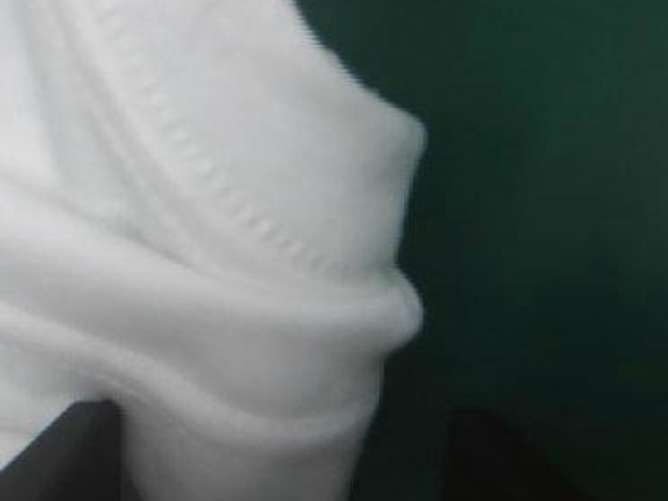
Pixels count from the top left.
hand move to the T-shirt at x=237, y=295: left: 0.5 cm / up: 2.8 cm / back: 0.4 cm
